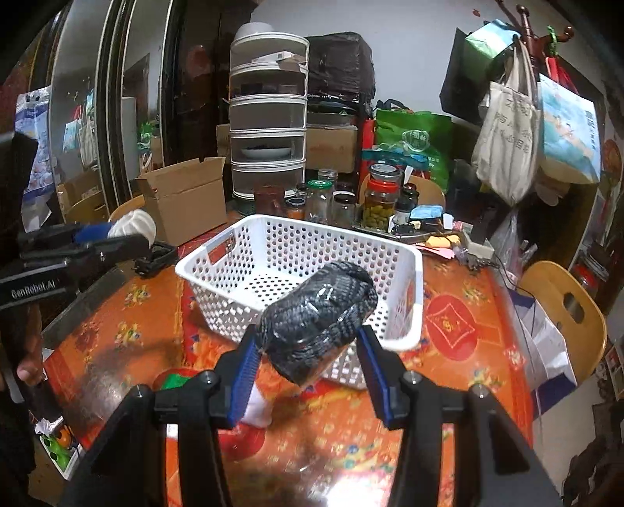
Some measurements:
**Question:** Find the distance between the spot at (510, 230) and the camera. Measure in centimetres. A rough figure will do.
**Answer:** 61

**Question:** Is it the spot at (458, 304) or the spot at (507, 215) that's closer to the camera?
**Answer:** spot at (458, 304)

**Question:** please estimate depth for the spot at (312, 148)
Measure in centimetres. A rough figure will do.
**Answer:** 96

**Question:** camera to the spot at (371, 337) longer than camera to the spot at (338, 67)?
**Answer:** no

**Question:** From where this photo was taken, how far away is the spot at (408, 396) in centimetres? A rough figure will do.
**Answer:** 7

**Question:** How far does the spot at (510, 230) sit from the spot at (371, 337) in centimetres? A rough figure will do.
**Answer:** 86

